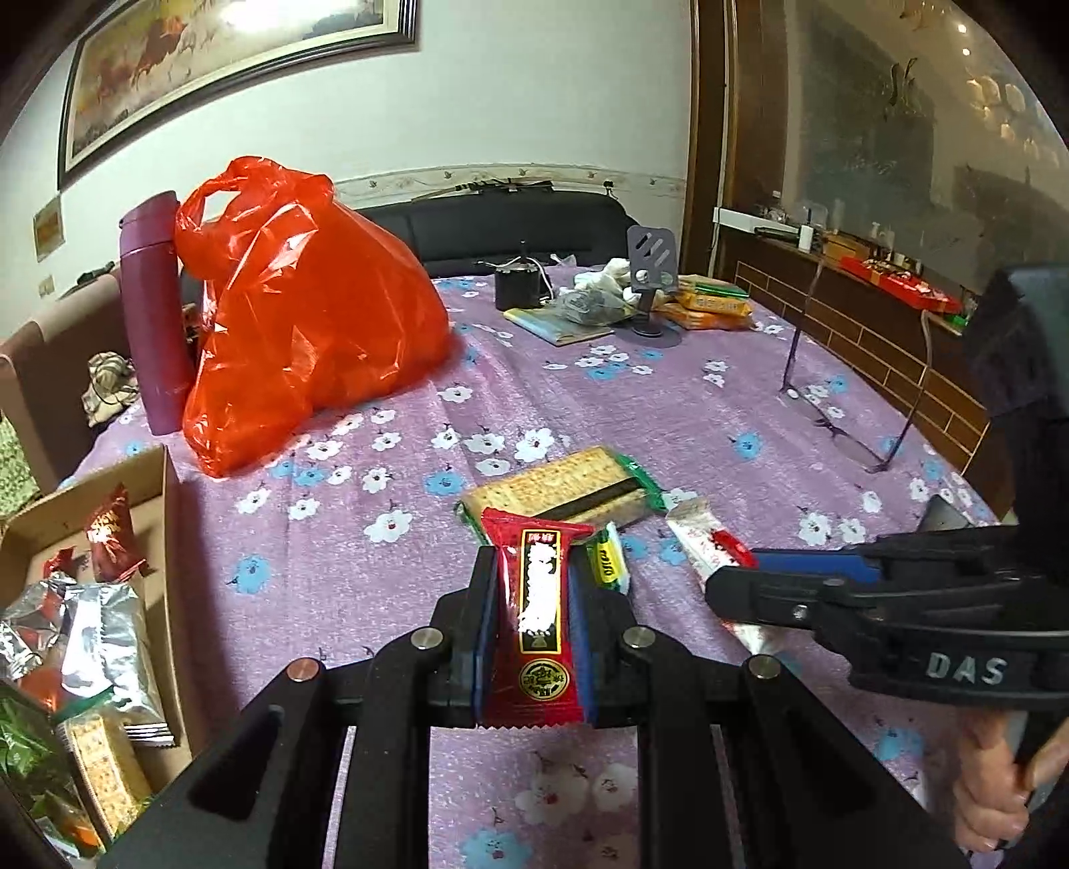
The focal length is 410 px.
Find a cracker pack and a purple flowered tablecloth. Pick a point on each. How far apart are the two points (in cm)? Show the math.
Cracker pack: pixel (568, 485), depth ≈ 21.9 cm
Purple flowered tablecloth: pixel (669, 415), depth ≈ 30.8 cm
Difference across the image ≈ 9.8 cm
Depth difference = 30.8 - 21.9 = 8.9 cm
Straight-line distance = √(difference across the image² + depth difference²) = √(9.8² + 8.9²) = 13.2 cm
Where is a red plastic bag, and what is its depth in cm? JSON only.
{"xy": [301, 348], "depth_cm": 25.8}
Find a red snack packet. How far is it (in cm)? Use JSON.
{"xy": [536, 622], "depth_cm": 10.1}
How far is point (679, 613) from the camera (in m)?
0.176
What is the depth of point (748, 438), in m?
0.283
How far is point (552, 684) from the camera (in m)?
0.093
